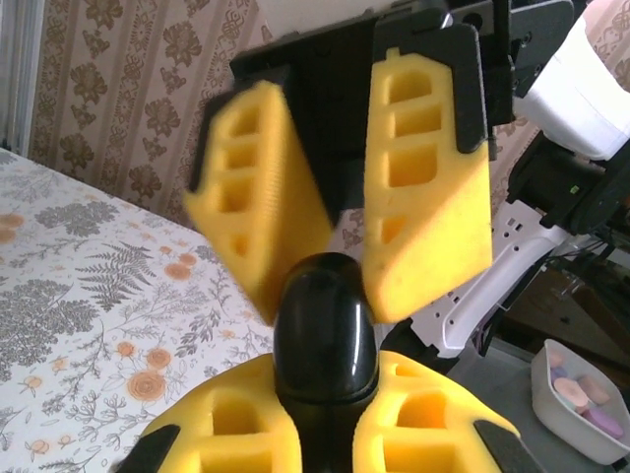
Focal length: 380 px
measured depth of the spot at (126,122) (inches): 28
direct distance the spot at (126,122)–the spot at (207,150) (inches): 28
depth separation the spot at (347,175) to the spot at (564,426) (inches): 20
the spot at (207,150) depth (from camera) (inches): 4
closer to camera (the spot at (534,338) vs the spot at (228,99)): spot at (228,99)
